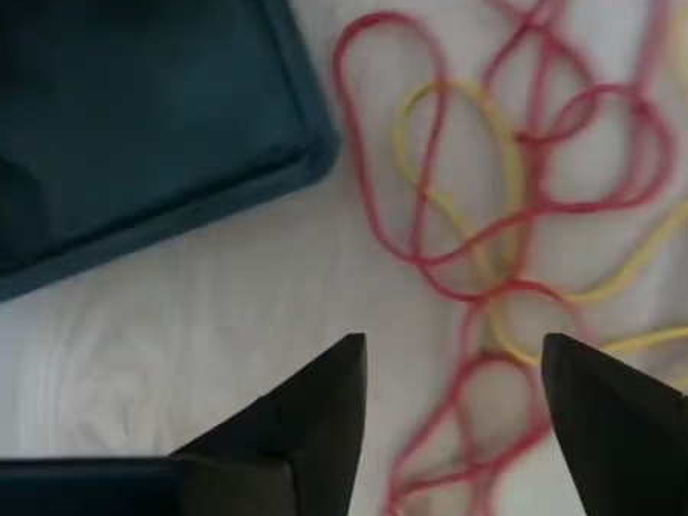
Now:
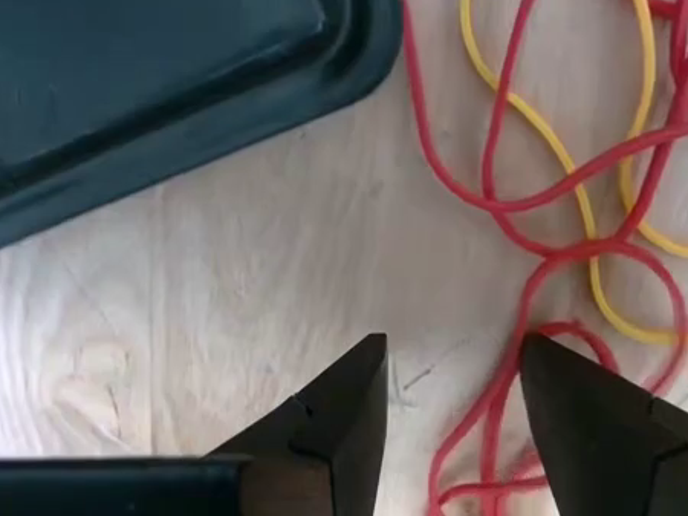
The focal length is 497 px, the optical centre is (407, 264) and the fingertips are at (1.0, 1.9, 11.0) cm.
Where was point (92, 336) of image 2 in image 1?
[116, 366]
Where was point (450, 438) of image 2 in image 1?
[406, 450]
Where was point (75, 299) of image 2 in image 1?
[108, 334]
